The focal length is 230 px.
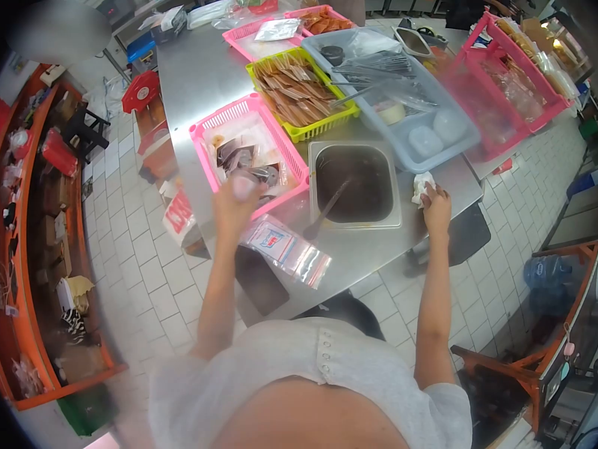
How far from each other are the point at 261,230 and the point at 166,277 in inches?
43.57

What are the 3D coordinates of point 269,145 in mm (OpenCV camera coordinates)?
(-72, -192, 533)

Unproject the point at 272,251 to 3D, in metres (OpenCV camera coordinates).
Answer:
(-0.054, 0.053, 0.458)

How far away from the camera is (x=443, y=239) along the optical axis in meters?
0.40

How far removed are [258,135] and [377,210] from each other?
1.097 ft

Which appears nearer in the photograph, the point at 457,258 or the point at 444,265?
the point at 444,265

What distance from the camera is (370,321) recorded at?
0.54 metres

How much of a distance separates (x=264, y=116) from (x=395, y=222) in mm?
390

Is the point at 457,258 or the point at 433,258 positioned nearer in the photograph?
the point at 433,258

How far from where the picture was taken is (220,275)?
35.4 centimetres

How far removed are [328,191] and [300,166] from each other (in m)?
0.08

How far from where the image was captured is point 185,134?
1.779 feet

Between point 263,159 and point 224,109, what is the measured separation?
0.17m

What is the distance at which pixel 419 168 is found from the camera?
412 mm

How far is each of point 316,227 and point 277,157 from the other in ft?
0.74

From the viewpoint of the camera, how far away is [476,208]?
0.81 metres

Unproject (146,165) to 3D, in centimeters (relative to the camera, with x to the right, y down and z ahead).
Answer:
(-58.8, -22.7, 72.0)

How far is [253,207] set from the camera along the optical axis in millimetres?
367

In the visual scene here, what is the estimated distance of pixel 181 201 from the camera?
2.404 ft

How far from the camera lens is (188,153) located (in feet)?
1.73
